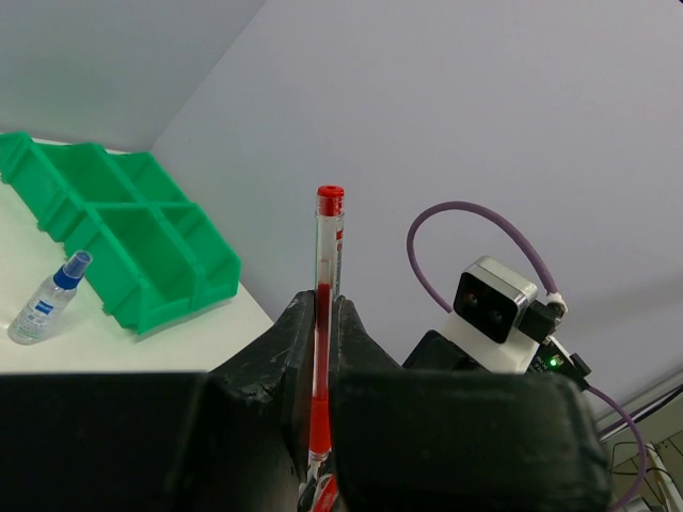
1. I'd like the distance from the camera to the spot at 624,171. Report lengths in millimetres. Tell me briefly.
From the lens, the spot at 624,171 is about 663mm away.
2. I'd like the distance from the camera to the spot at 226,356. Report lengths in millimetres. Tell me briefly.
From the lens, the spot at 226,356 is about 672mm away.
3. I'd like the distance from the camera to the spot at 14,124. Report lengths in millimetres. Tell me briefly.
From the lens, the spot at 14,124 is about 657mm away.
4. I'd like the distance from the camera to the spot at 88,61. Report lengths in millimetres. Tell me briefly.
From the lens, the spot at 88,61 is about 656mm away.
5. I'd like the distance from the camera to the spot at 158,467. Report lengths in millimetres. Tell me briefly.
From the lens, the spot at 158,467 is about 30mm away.
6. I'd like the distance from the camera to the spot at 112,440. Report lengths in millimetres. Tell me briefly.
From the lens, the spot at 112,440 is about 31mm away.
